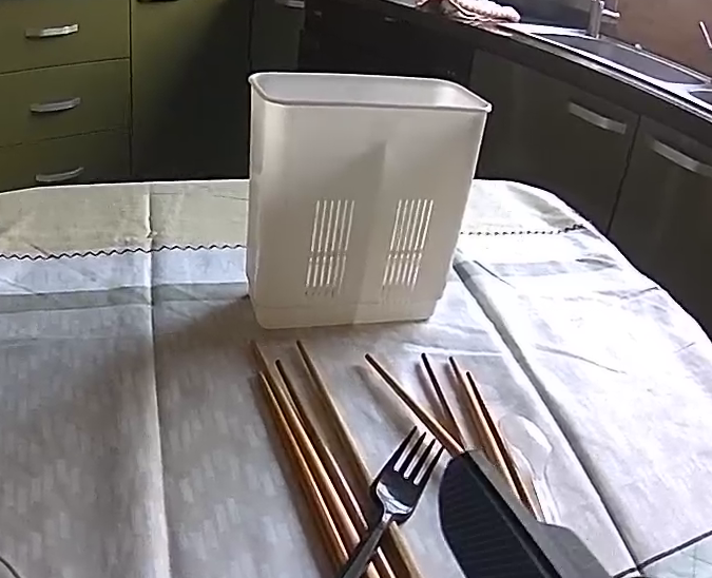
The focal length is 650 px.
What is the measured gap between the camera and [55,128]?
165.4 cm

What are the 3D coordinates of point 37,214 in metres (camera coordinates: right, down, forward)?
(-0.272, -0.065, 0.508)

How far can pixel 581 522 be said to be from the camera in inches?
12.96

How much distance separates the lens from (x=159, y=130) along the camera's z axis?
1.874 meters

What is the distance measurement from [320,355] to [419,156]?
0.452 ft

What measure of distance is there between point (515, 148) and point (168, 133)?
112.6 cm

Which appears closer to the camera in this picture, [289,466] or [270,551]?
[270,551]

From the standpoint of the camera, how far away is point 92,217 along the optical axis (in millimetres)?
519

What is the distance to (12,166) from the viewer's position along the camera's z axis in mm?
1630

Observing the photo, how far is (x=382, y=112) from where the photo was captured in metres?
0.359

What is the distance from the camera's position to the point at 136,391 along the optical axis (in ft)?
1.157

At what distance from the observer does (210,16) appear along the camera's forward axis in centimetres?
176.5

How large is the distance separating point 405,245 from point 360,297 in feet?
0.152

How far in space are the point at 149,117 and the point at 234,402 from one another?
166.5 centimetres

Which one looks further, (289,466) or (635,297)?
(635,297)

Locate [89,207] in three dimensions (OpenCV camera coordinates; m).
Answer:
(-0.233, -0.073, 0.535)

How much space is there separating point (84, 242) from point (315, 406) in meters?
0.245

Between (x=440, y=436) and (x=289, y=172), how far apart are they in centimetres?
17.0

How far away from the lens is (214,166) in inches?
81.52

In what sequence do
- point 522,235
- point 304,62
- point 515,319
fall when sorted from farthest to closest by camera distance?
point 304,62 → point 522,235 → point 515,319

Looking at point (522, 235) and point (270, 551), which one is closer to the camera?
point (270, 551)

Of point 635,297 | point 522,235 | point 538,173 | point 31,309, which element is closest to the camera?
point 31,309

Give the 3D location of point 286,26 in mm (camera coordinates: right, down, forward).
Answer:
(-167, -732, 1717)
